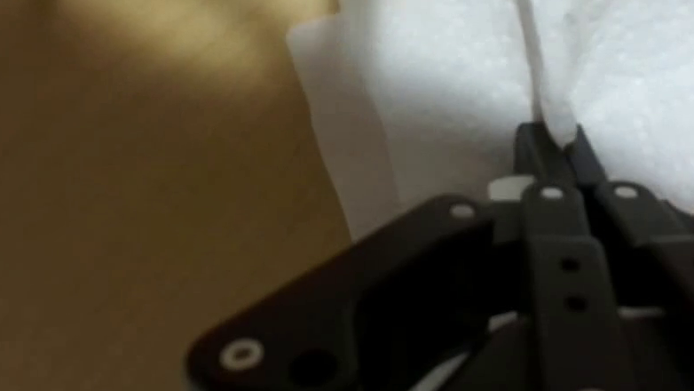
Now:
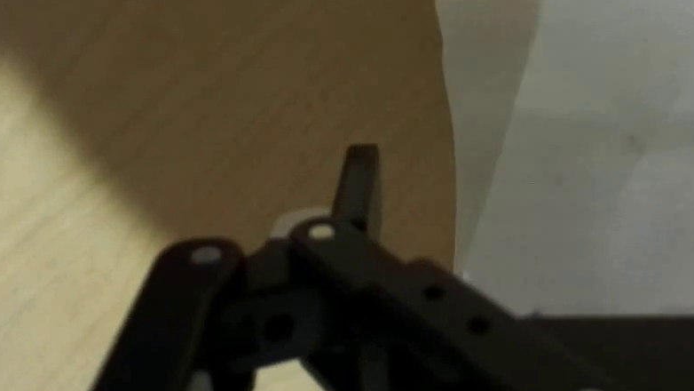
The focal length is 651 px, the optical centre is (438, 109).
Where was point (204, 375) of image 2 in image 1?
on the gripper
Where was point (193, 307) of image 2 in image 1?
on the gripper
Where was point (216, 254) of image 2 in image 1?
on the gripper
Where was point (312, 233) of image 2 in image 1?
on the gripper
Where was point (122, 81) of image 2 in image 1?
out of view
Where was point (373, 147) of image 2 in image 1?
on the gripper
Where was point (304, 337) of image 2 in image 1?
on the gripper
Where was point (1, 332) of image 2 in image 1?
out of view
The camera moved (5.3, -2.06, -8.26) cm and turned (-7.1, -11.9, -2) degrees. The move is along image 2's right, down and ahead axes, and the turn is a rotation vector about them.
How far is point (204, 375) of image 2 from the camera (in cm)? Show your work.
In image 1: it moves with the camera, so can't triangulate
Depth ≈ 8.6 cm
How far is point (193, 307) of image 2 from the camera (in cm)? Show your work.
In image 1: it moves with the camera, so can't triangulate
Depth ≈ 9.5 cm
